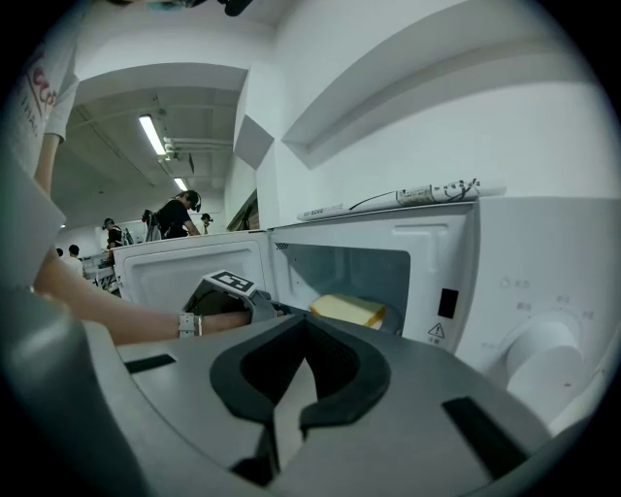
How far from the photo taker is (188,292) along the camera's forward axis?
0.25 meters

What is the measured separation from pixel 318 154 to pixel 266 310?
2.463ft

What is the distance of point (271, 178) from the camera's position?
72.6 centimetres

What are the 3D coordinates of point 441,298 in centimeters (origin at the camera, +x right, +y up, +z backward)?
(9.5, -3.8, -8.3)

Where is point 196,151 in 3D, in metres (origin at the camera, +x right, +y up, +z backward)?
(-2.552, 2.108, -2.453)

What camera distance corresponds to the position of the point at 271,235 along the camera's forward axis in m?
0.33

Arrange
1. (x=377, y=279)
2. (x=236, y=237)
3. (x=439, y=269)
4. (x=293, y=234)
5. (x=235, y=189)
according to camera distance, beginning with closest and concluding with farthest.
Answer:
(x=439, y=269) → (x=293, y=234) → (x=236, y=237) → (x=377, y=279) → (x=235, y=189)

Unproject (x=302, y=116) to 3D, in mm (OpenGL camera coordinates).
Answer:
(-35, 537, -494)

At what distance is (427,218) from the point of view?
87 mm

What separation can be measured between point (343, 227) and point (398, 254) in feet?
0.92

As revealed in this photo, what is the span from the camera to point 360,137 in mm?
466

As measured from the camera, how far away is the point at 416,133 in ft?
1.01

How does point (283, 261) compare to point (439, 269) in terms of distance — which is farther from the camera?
point (283, 261)

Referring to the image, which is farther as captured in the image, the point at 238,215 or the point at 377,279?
the point at 238,215

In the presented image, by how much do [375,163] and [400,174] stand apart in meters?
0.10

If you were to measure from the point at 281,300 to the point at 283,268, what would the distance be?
0.272ft

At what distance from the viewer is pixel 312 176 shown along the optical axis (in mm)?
741

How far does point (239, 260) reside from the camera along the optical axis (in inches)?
12.12

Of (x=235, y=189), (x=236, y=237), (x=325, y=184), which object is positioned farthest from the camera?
(x=235, y=189)

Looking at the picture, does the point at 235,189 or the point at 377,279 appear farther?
the point at 235,189

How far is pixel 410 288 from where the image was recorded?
103mm

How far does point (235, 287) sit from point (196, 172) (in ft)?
17.36

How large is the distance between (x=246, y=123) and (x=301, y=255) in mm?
769
